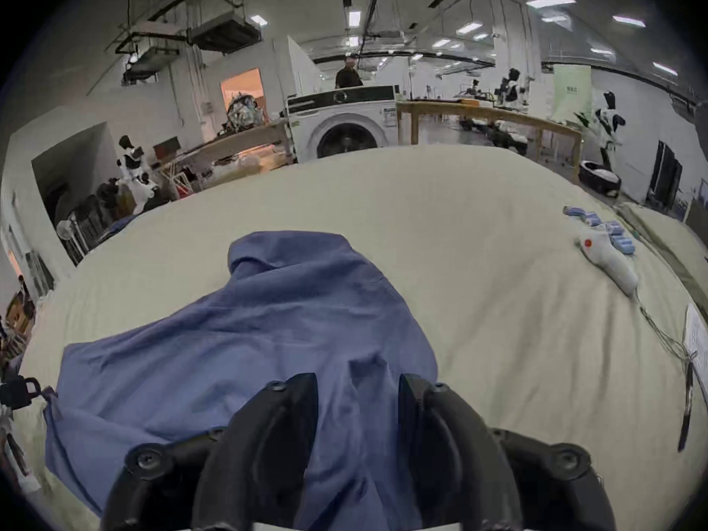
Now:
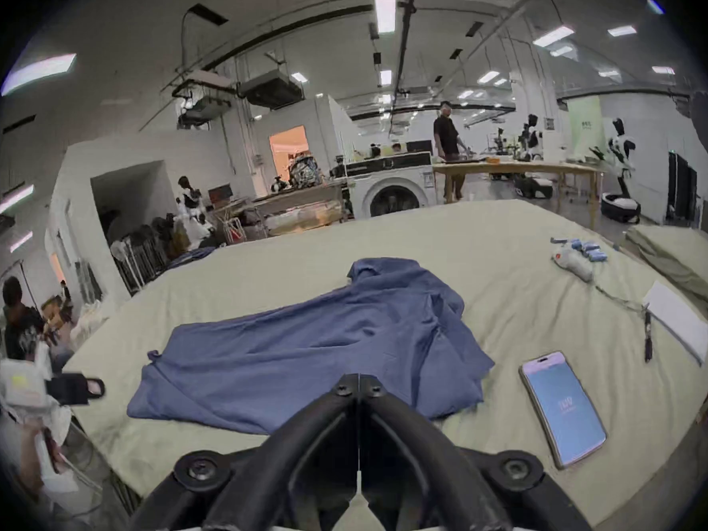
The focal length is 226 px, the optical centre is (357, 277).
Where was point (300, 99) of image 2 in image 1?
[256, 41]
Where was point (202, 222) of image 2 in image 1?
[146, 182]
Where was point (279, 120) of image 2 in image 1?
[232, 64]
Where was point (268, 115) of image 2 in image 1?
[220, 60]
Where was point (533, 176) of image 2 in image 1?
[508, 131]
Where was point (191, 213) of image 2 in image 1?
[133, 175]
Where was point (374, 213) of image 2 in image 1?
[322, 156]
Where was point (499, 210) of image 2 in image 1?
[486, 159]
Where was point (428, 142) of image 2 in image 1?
[396, 88]
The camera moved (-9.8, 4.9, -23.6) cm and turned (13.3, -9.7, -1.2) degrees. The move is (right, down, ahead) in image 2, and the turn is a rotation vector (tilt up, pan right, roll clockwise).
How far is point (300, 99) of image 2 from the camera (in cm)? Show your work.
In image 1: (256, 41)
Lens distortion: too large to triangulate
Depth by eye ≈ 501.8 cm
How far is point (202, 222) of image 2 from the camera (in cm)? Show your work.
In image 1: (146, 182)
Lens distortion: too large to triangulate
Depth by eye ≈ 335.5 cm
